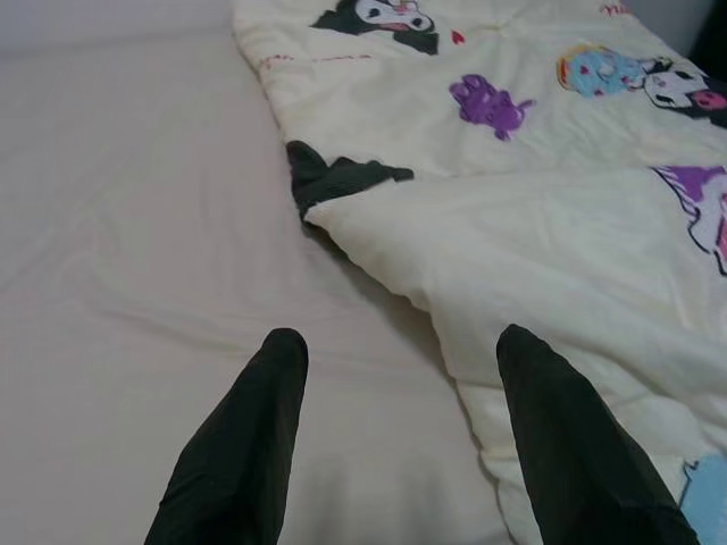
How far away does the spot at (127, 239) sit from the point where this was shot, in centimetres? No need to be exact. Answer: 48 centimetres
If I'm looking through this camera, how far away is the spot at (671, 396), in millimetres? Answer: 266 millimetres
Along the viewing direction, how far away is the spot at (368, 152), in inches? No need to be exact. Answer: 19 inches
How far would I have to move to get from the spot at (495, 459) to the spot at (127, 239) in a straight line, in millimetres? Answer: 406 millimetres
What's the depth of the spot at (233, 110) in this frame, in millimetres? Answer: 629 millimetres
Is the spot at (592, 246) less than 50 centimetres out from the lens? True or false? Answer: true
